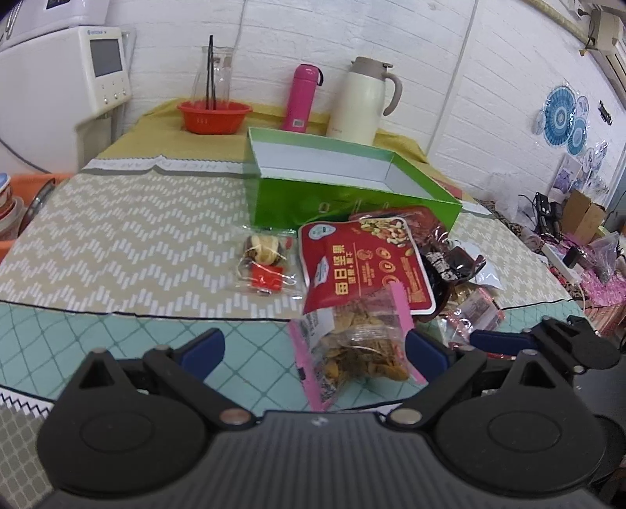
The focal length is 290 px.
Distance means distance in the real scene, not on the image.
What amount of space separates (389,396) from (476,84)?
1023 mm

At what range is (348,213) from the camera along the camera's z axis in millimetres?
323

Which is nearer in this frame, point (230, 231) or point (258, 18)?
point (230, 231)

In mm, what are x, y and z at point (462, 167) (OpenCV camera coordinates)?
(527, -351, 970)

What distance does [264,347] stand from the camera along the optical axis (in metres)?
0.203

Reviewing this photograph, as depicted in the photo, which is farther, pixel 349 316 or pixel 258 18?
pixel 258 18

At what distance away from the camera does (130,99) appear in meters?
0.579

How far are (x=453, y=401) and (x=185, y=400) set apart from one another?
7.1 cm

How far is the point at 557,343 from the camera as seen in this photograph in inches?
6.04

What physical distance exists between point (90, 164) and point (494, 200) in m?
1.314

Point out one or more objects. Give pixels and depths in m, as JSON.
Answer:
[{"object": "counter", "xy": [117, 250], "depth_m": 0.233}, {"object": "red label", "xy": [266, 278], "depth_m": 0.246}]

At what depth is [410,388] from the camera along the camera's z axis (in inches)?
7.98

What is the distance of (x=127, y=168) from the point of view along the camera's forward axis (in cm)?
36.9

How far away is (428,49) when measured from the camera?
67.5cm

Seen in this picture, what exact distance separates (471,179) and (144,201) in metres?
1.101

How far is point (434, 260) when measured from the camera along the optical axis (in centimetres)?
25.3

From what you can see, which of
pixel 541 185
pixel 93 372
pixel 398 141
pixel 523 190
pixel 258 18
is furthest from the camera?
pixel 541 185

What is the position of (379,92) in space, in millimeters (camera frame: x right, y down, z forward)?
(145, -429, 648)
